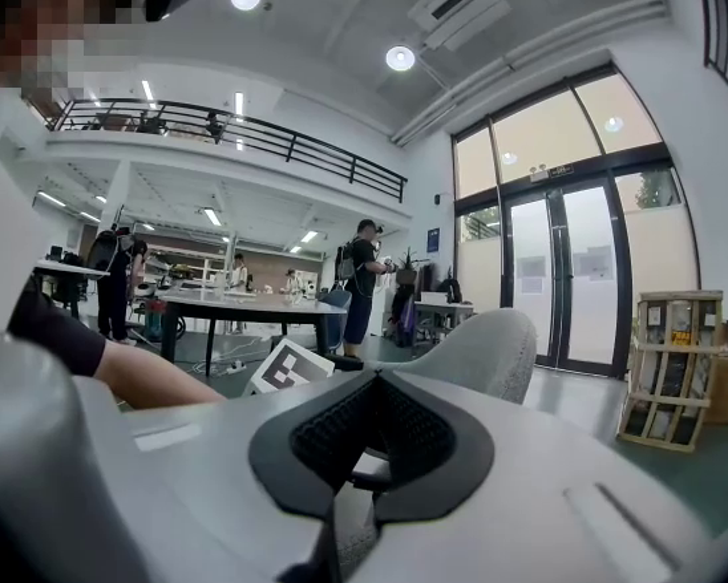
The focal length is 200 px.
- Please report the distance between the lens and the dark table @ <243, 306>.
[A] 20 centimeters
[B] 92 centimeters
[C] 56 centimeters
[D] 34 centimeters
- C
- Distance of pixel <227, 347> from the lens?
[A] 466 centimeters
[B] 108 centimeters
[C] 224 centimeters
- C
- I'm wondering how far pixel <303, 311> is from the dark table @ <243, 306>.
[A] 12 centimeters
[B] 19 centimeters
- B
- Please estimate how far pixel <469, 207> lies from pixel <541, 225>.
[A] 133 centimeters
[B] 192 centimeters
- A
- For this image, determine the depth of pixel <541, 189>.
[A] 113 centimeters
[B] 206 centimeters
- B
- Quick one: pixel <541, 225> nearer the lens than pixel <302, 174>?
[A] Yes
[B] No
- A
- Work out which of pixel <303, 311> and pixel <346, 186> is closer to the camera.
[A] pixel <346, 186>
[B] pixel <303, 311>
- B
